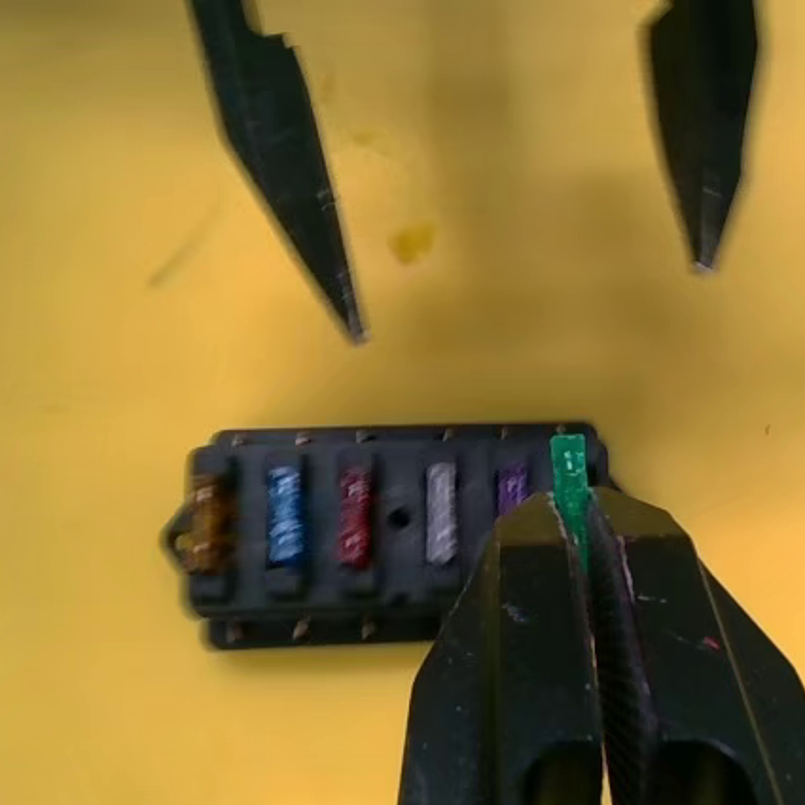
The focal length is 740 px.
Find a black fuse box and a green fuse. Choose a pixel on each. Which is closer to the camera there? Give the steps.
Black fuse box: at (252, 601), depth ≈ 14.9 cm
Green fuse: at (569, 449), depth ≈ 10.5 cm
Compare the depths: 10.5 < 14.9
Closer to the camera: green fuse
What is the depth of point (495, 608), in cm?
6.9
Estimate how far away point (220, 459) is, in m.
0.154
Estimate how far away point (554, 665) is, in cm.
6.3
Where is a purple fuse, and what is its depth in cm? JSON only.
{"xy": [514, 478], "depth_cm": 15.4}
